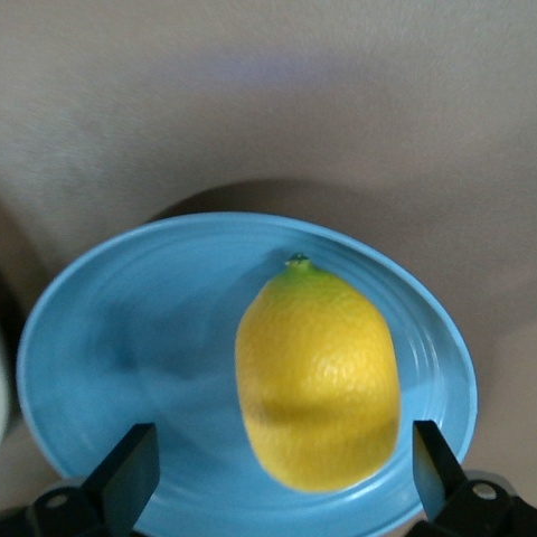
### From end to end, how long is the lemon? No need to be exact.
~85 millimetres

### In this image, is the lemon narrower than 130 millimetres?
Yes

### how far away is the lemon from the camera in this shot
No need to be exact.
~142 millimetres

